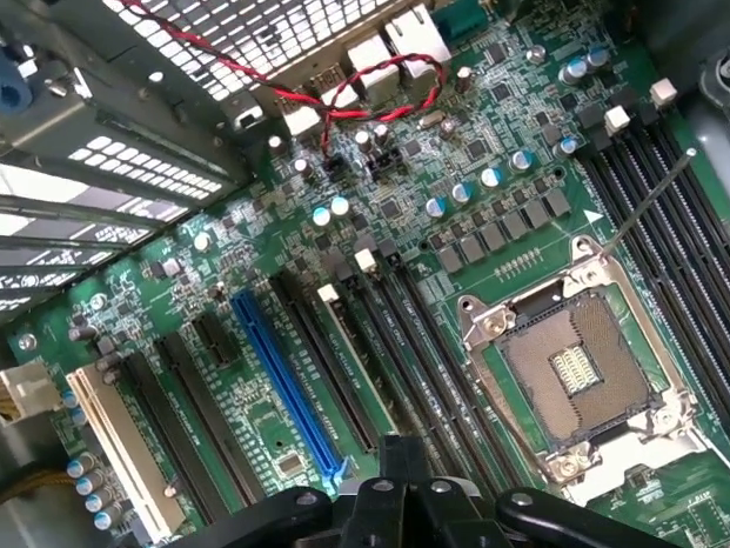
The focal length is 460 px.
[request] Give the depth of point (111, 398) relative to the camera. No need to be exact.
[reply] The camera is 21 centimeters from point (111, 398).
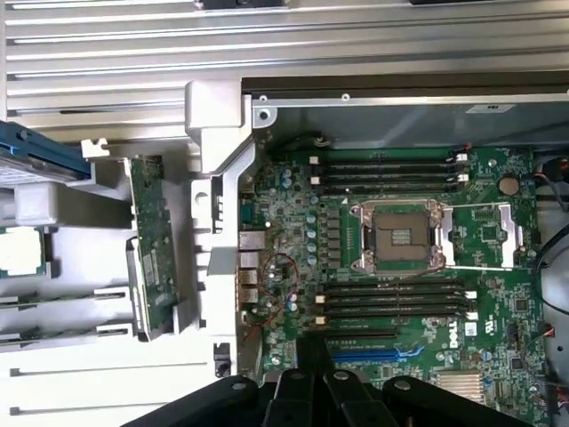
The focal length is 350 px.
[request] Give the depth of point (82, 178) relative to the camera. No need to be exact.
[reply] The camera is 34 centimeters from point (82, 178).
